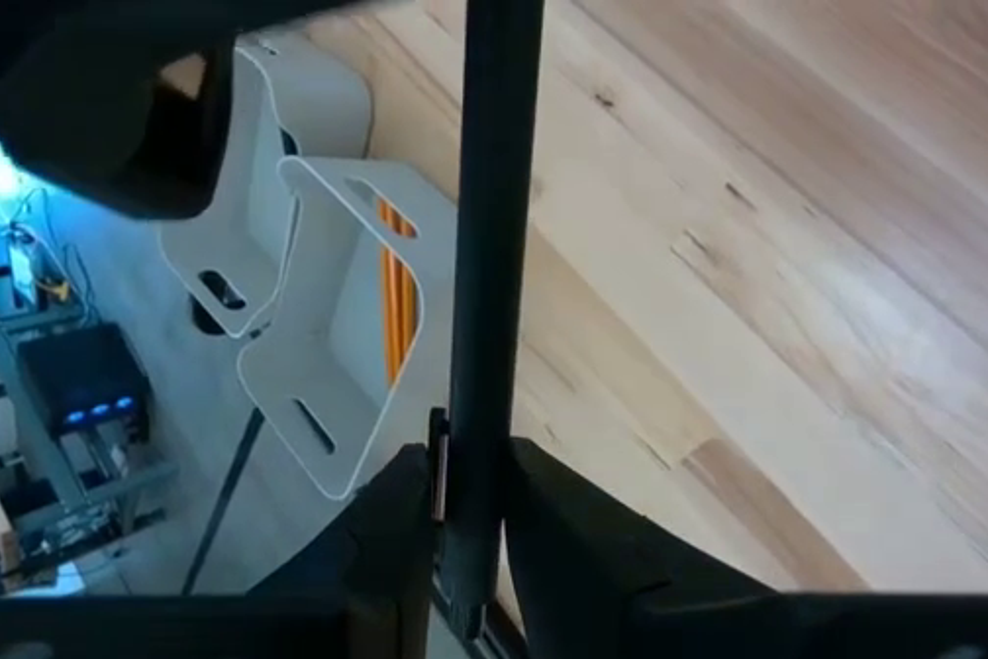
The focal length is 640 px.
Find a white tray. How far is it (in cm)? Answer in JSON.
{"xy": [302, 97], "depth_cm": 37.0}
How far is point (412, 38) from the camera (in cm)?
37.1
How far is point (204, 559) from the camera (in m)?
3.342
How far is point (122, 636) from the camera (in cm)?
3.6
